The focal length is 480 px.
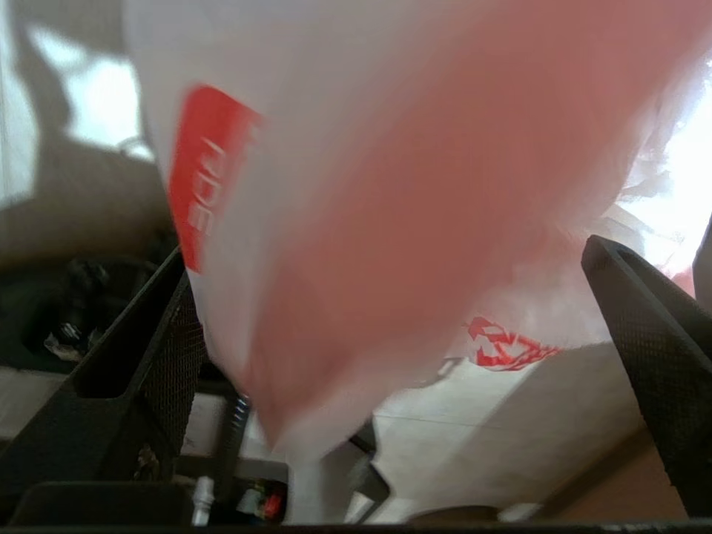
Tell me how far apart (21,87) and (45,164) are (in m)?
0.078

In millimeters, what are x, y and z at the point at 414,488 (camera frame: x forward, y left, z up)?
(1107, -137, -515)

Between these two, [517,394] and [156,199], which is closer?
[156,199]

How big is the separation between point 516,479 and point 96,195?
1.085 m

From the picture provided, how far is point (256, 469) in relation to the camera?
459 millimetres

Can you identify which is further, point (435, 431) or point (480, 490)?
point (480, 490)

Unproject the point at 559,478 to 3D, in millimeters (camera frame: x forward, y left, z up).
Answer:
(1165, -504, -522)

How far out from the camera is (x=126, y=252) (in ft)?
1.888

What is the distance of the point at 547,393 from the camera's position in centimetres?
89.6

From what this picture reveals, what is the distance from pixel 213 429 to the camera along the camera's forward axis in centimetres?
37.9

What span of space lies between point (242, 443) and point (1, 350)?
0.186 meters

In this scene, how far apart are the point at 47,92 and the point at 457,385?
71.4cm

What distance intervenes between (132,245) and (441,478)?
85.8 centimetres

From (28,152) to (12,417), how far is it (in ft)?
0.883

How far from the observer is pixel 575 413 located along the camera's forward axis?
96.1cm

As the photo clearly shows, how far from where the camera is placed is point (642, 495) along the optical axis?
1.029m

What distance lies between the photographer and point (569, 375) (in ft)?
2.840

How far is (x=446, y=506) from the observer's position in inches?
47.23

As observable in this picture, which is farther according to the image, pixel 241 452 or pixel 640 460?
pixel 640 460

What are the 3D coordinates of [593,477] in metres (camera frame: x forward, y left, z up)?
(1.152, -0.583, -0.516)

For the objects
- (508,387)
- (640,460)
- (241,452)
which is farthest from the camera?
(640,460)

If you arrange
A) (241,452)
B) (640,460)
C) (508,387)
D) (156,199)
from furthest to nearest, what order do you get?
(640,460) → (508,387) → (156,199) → (241,452)

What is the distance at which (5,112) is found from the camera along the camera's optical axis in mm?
457
